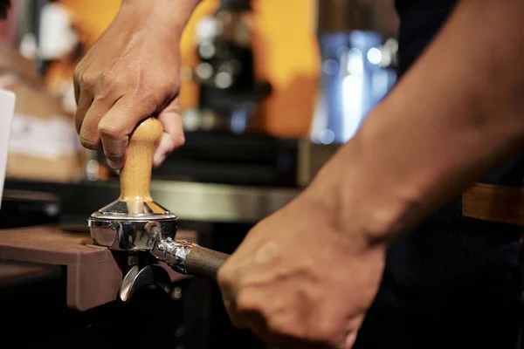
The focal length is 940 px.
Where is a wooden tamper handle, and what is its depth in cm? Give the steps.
Location: (140, 162)
Endpoints: (130, 208), (151, 117)
Apparent span = sqrt((151 - 130)^2 + (208 - 117)^2) = 93 px
Real span ≈ 7.0 cm
Depth = focal length * real span / apparent span = 940 * 7.0 / 93 = 70.8 cm
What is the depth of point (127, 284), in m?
0.660
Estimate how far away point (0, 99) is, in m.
0.664
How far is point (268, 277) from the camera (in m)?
0.564
